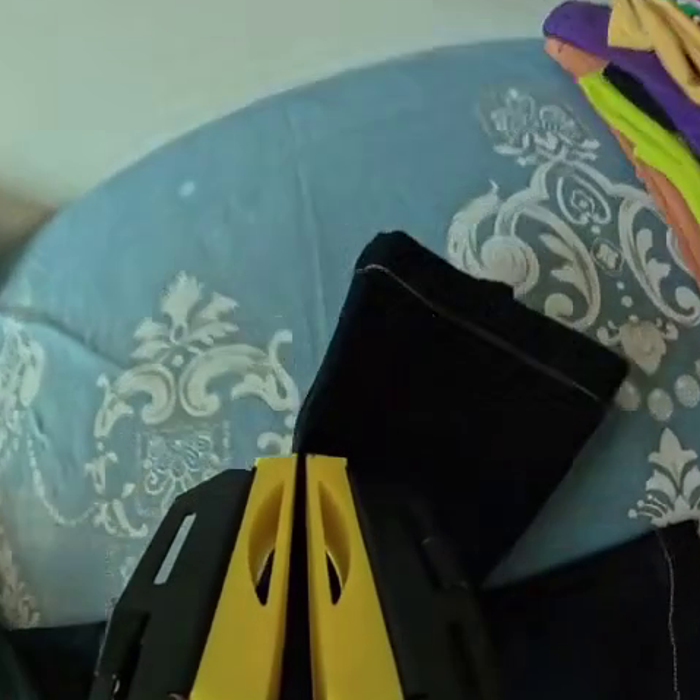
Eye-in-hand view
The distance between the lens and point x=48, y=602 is 35.3 centimeters.
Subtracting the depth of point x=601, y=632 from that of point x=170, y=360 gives 22.5 centimeters.
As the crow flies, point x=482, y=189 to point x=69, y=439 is 54.6 centimeters.
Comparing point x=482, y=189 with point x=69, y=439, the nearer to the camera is point x=482, y=189.
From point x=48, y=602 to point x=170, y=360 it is 34.8 centimeters.
